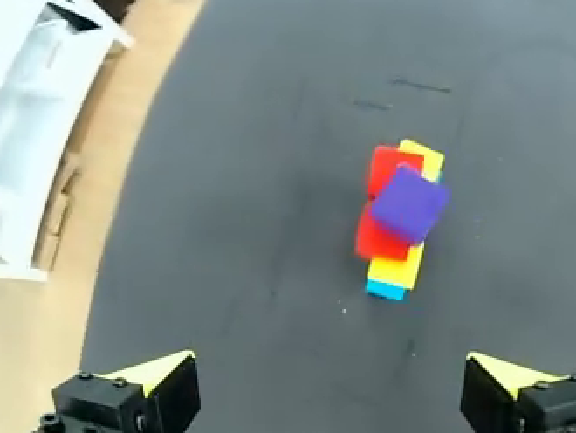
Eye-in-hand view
- width of the purple cube (millimetres)? Reply in plain English.
- About 32 millimeters across.
